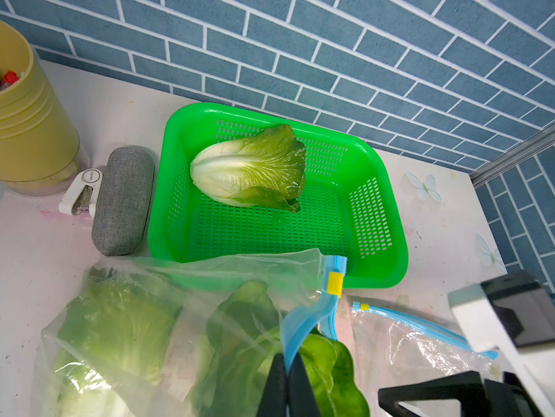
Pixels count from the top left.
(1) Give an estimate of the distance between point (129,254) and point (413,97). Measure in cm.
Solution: The actual distance between point (129,254) and point (413,97) is close to 59.1 centimeters.
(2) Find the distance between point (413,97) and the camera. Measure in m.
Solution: Relative to the camera, point (413,97) sits at a depth of 0.496 meters.
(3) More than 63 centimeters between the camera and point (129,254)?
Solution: no
